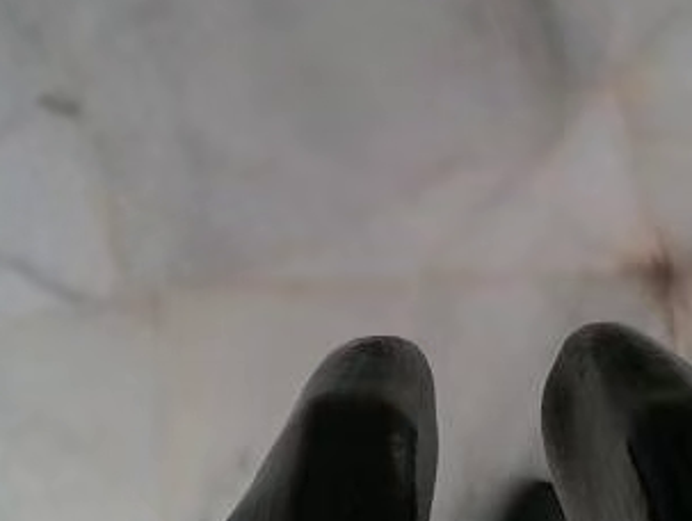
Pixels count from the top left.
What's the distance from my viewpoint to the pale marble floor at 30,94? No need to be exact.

74 centimetres

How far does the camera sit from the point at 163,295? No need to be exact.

68 centimetres

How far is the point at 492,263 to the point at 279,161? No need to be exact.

17 centimetres

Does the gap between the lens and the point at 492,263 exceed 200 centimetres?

no

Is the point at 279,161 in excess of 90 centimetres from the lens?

no

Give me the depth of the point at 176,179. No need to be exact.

69 centimetres

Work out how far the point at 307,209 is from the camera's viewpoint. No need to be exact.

67 centimetres

